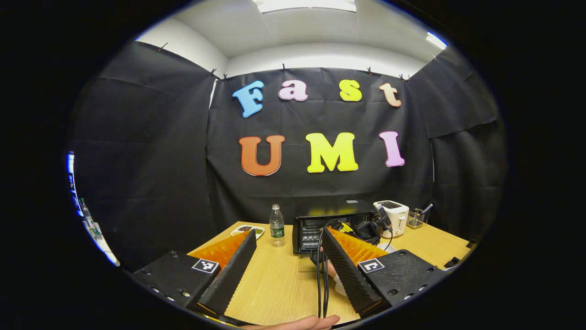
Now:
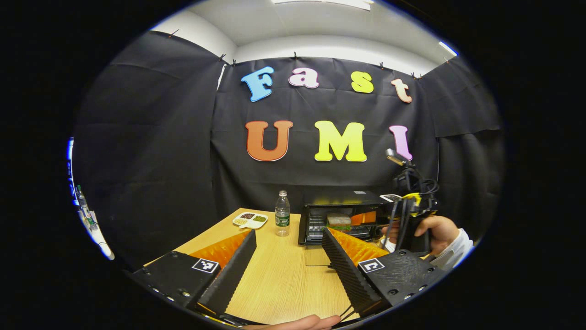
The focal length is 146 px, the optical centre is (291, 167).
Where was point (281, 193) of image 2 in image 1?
[274, 207]
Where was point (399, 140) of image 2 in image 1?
[390, 146]
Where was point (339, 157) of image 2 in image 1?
[330, 168]
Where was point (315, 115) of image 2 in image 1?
[306, 128]
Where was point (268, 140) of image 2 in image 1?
[261, 156]
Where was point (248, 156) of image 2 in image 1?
[243, 171]
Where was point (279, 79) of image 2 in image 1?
[269, 94]
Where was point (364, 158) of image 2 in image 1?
[356, 167]
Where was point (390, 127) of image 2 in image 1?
[380, 134]
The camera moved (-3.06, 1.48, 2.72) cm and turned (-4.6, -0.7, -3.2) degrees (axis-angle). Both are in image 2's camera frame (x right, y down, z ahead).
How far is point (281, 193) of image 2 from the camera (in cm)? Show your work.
In image 1: (274, 207)
Lens distortion: too large to triangulate
Estimated depth: about 53.0 cm
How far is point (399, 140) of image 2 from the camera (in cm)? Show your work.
In image 1: (390, 146)
Lens distortion: too large to triangulate
Estimated depth: about 77.6 cm
